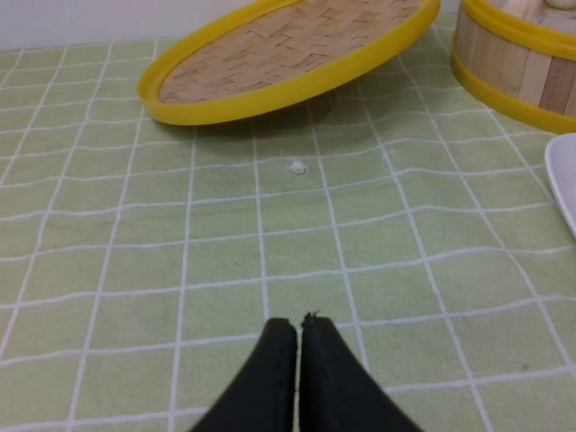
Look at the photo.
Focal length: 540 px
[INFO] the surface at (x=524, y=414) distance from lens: 10 in
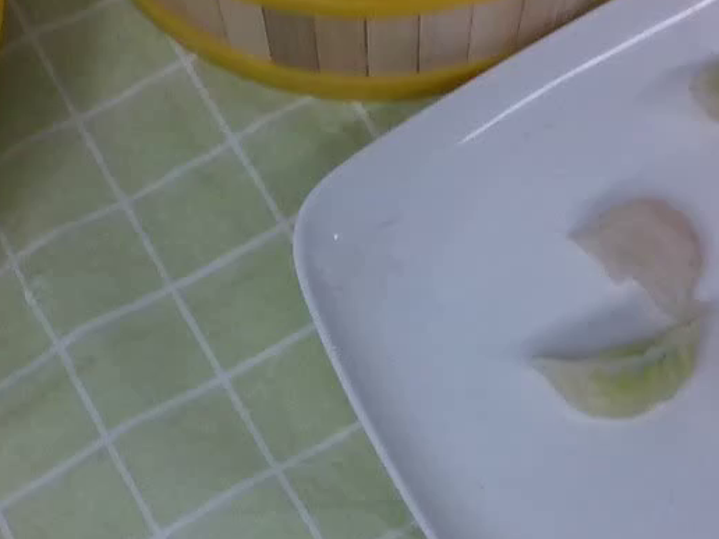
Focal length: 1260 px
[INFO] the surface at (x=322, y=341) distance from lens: 17 in
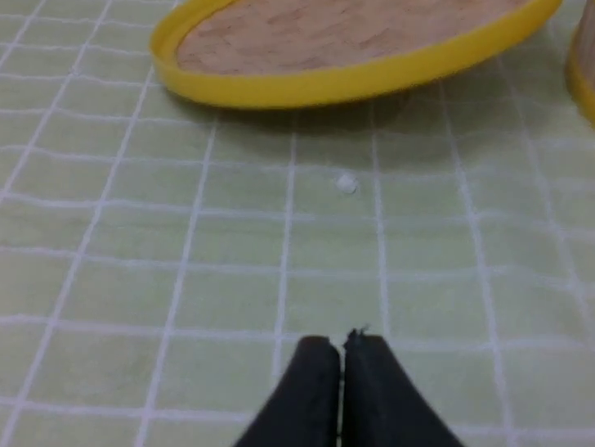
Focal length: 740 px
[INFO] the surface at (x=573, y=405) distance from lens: 12 in
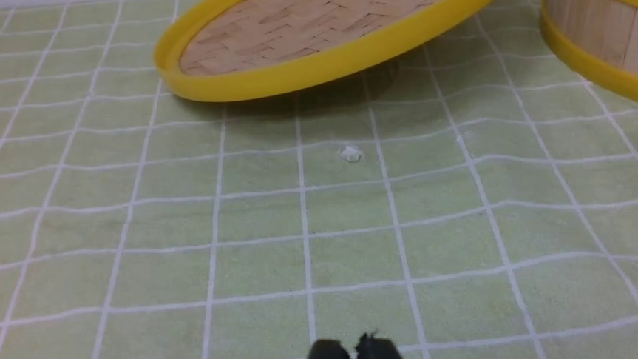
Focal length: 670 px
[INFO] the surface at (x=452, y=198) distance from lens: 14 in
